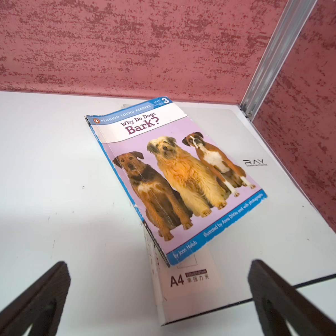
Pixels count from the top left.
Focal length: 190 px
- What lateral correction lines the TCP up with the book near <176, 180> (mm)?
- Approximately 23 mm right.
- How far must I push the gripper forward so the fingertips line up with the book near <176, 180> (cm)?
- About 14 cm.
